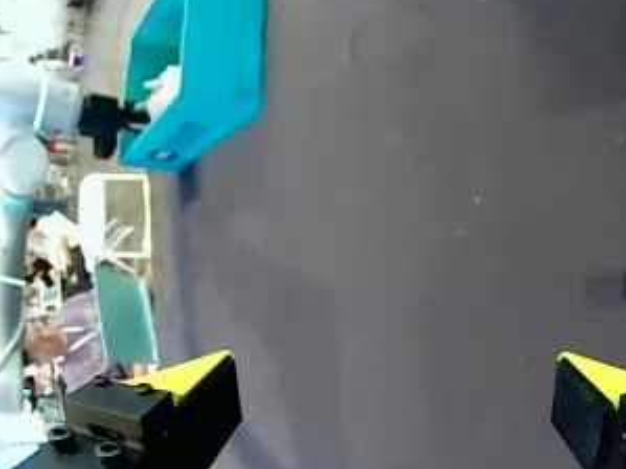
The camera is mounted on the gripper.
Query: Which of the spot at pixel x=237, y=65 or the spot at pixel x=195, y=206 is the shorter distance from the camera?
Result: The spot at pixel x=237, y=65.
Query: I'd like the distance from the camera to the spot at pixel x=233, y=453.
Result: 0.769 m.
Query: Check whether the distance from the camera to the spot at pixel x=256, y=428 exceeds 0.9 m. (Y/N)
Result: N.
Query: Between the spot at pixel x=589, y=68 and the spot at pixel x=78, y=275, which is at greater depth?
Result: The spot at pixel x=78, y=275.
